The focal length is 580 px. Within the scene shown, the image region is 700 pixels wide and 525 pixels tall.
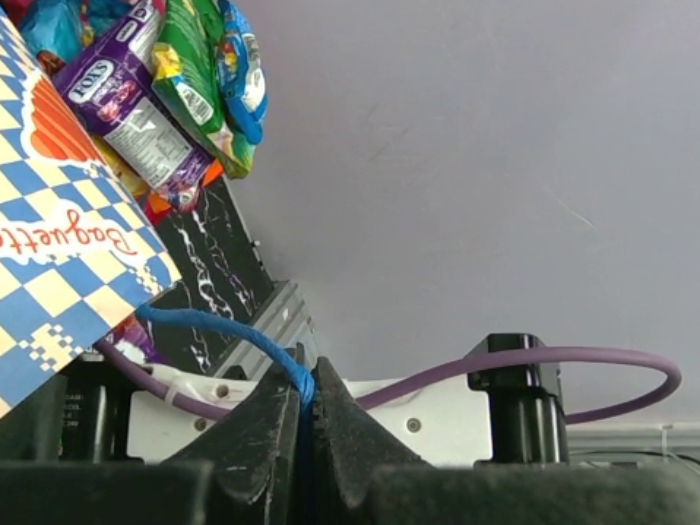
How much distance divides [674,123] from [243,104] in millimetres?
422

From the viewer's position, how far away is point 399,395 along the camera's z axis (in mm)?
269

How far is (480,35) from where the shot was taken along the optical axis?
59.8 centimetres

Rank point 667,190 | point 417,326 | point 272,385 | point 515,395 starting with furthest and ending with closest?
point 417,326
point 667,190
point 515,395
point 272,385

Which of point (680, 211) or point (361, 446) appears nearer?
point (361, 446)

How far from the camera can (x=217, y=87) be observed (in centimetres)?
49.2

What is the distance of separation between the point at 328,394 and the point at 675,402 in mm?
779

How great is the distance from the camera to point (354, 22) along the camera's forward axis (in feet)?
2.060

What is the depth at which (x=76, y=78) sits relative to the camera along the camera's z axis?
0.421 metres

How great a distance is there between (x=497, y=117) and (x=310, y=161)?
9.03 inches

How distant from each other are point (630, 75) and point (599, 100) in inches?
1.33

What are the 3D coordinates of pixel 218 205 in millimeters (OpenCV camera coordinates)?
(-162, -70, 699)

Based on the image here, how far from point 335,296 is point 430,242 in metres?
0.169

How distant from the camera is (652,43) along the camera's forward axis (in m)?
0.557

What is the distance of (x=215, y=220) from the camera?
0.691 meters

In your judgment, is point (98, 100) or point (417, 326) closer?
point (98, 100)

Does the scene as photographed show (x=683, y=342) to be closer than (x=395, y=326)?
Yes

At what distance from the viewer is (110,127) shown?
43.7 centimetres

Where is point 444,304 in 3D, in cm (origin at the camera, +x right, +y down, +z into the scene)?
(12.6, 5.7, 77.7)

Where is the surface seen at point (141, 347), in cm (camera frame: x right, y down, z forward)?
(-19.0, 7.7, 50.7)

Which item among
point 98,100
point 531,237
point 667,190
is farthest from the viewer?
point 531,237

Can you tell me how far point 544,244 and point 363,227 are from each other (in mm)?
222

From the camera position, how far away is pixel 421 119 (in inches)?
25.88
